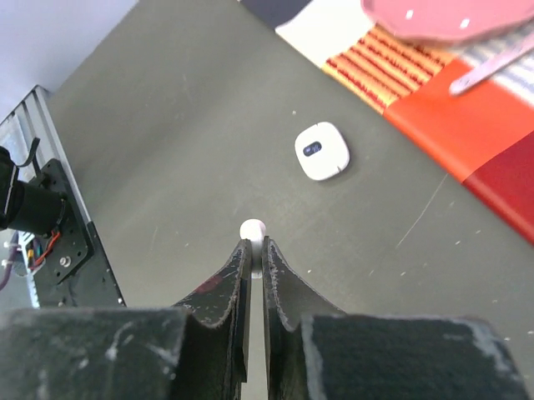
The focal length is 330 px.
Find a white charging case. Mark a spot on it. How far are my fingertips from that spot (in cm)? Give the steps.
Where the fingertips would meet: at (258, 247), depth ≈ 14.9 cm
White charging case: at (321, 149), depth ≈ 29.9 cm
Ahead = object depth − fingertip depth = 29.9 − 14.9 = 15.0 cm
Right of the fingertips ≈ 5.4 cm
Down from the fingertips ≈ -6.9 cm
Distance = √(ahead² + right² + down²) = √(15.0² + 5.4² + (-6.9)²) = 17.4 cm
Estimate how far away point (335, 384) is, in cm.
3.0
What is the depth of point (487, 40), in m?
0.28
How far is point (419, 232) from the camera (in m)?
0.27
